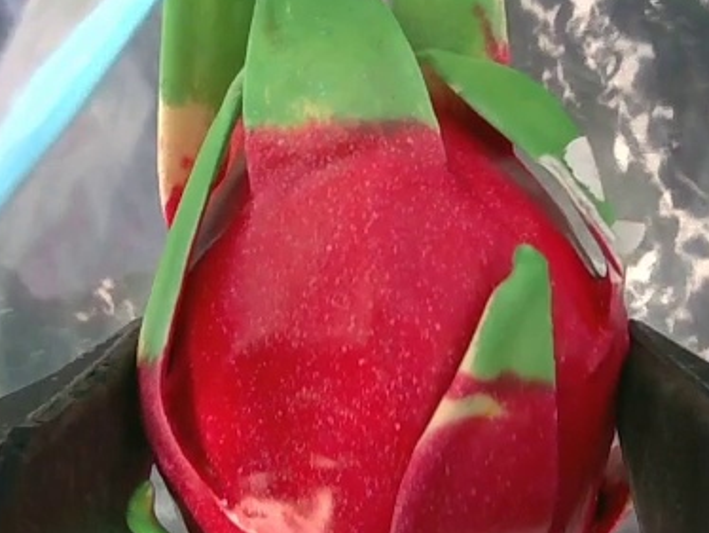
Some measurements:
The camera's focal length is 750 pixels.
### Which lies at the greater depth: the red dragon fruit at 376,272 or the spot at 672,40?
the spot at 672,40

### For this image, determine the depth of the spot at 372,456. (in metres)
0.112 m

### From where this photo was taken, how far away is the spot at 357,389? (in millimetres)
112 mm

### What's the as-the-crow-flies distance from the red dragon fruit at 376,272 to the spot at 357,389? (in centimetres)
1.9 cm

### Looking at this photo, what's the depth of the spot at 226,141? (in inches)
5.3 in

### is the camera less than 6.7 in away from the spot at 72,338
no

